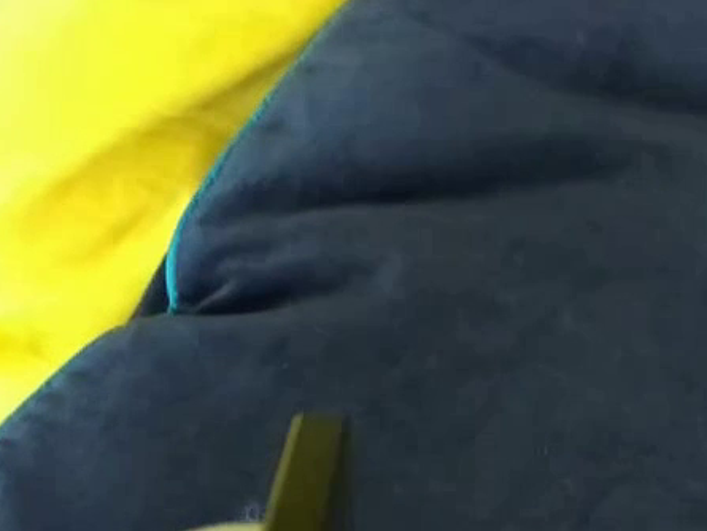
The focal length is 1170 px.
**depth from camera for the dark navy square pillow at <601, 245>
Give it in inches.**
12.6 in.

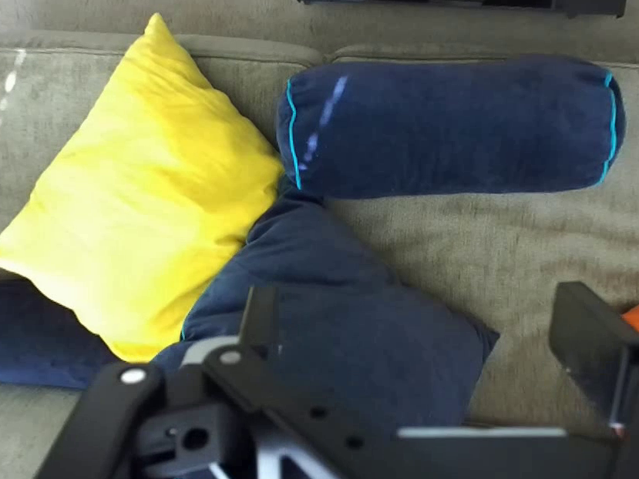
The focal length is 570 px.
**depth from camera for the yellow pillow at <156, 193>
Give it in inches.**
28.6 in.

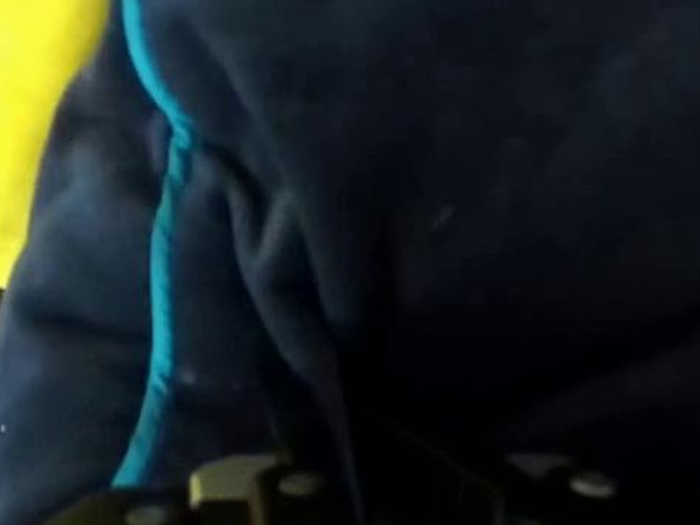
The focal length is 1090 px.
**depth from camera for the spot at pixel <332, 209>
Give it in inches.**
5.2 in.

